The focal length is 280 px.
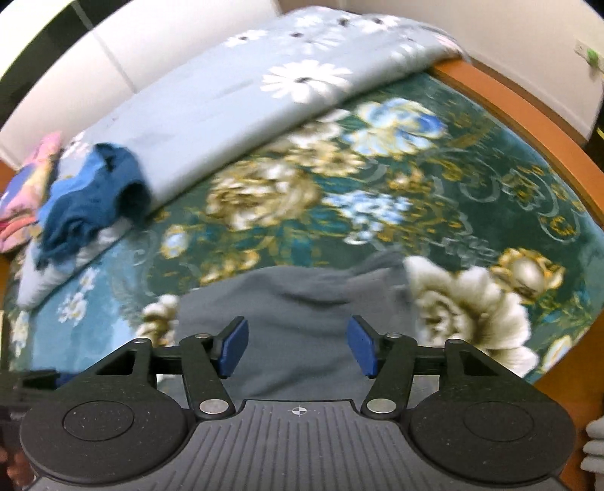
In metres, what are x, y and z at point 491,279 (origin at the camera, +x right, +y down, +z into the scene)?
(0.252, 0.028, 0.308)

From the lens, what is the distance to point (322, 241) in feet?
1.377

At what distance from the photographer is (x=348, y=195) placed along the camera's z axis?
17.56 inches

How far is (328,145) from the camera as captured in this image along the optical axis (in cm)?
51.4

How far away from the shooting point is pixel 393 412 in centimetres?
5.5

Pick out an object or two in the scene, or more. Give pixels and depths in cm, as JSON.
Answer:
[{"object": "pale daisy quilt", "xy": [242, 98], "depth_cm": 61.6}]

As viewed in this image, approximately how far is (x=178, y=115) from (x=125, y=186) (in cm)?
33.6

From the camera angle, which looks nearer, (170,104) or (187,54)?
(170,104)

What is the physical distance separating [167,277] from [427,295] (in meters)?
0.439

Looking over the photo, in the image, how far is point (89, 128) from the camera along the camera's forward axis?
1192 mm

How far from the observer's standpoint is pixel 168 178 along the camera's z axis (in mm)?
564

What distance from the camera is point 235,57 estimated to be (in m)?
0.868

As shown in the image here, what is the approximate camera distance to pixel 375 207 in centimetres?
41.8

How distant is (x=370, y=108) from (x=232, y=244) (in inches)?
15.97

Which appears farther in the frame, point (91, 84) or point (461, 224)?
point (91, 84)

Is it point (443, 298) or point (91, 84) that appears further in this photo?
point (91, 84)

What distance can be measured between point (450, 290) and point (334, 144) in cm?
34.4

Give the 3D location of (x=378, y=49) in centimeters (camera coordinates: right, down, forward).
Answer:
(19.8, -51.6, 54.0)
